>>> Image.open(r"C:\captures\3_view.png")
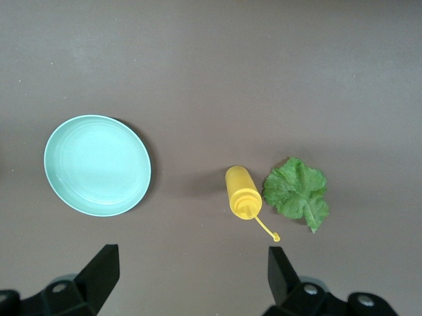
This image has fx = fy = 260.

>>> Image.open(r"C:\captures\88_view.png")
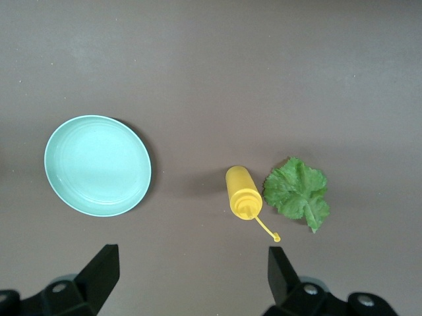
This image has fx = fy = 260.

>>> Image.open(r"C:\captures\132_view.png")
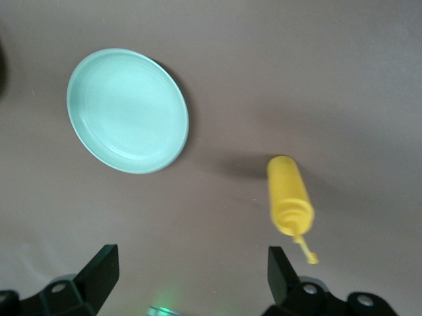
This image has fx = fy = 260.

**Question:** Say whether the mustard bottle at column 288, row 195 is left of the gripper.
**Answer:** nope

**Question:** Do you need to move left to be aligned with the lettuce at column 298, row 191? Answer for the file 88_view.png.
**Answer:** nope

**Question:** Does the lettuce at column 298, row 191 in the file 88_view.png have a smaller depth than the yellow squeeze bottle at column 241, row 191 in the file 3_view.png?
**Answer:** nope

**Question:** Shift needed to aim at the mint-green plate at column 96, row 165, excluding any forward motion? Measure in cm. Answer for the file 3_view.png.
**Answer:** left: 20.9 cm, up: 1.0 cm

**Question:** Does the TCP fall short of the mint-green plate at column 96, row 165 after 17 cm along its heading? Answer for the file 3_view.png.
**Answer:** yep

